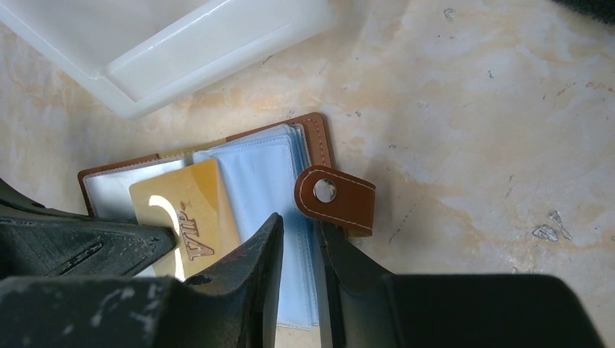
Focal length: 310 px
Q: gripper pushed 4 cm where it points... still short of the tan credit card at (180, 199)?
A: no
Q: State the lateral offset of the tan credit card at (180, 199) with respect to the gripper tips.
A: left by 6.7 cm
